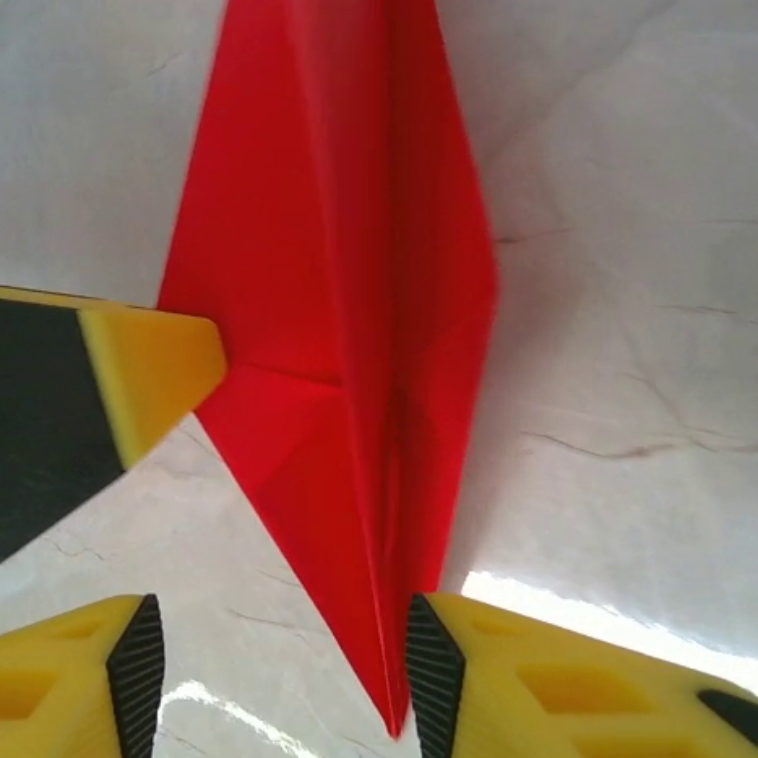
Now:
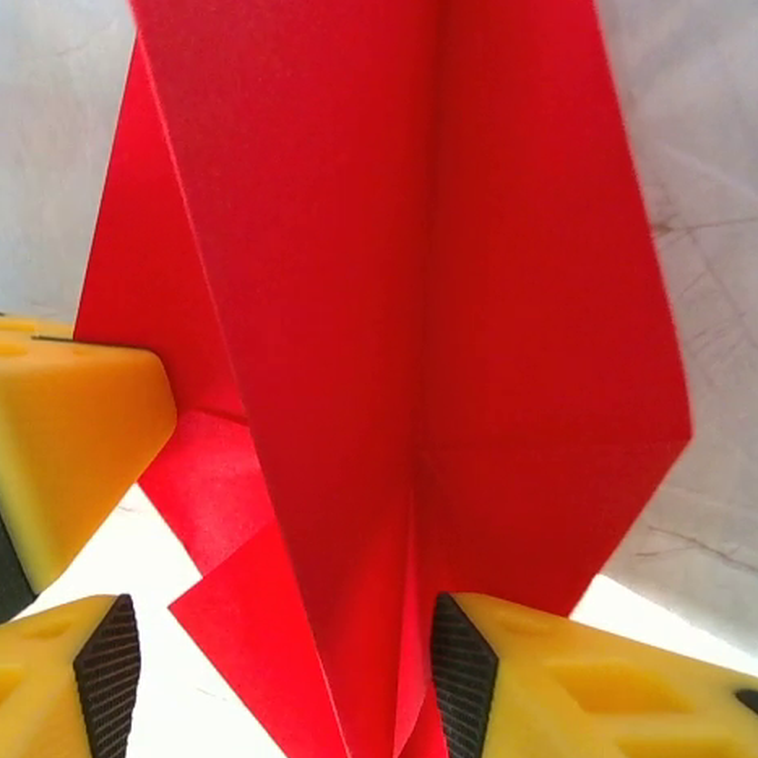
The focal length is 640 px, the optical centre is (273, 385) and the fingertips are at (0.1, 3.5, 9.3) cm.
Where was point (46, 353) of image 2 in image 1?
[138, 311]
